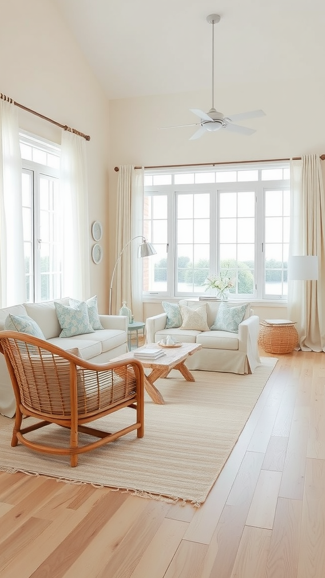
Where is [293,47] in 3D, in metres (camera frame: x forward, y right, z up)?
(6.34, 1.72, 3.16)

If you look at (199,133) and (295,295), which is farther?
(295,295)

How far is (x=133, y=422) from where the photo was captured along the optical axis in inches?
149

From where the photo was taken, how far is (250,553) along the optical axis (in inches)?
82.0

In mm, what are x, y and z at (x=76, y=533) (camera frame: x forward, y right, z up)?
(2250, -399, -1130)

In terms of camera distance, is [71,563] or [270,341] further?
[270,341]

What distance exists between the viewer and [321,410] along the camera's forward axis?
13.4ft

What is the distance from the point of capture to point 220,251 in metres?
7.53

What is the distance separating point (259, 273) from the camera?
7.30 meters

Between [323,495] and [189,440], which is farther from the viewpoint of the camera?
[189,440]

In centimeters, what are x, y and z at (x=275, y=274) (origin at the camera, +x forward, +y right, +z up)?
(727, 169, 22)

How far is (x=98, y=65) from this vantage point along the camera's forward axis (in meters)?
7.08

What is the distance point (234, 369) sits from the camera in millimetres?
5384

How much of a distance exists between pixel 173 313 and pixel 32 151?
8.64 ft

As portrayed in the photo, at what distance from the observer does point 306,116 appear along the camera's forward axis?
22.5ft

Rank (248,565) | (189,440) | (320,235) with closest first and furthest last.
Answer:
(248,565) → (189,440) → (320,235)

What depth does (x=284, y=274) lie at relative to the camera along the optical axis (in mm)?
7234

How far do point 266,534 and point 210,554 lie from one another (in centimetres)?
31

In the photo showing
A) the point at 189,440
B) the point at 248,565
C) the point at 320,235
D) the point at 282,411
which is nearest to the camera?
the point at 248,565

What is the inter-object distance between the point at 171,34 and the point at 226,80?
3.78 ft

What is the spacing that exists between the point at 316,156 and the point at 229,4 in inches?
90.4

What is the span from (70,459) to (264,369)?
315 cm

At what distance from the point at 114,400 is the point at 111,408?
6 centimetres
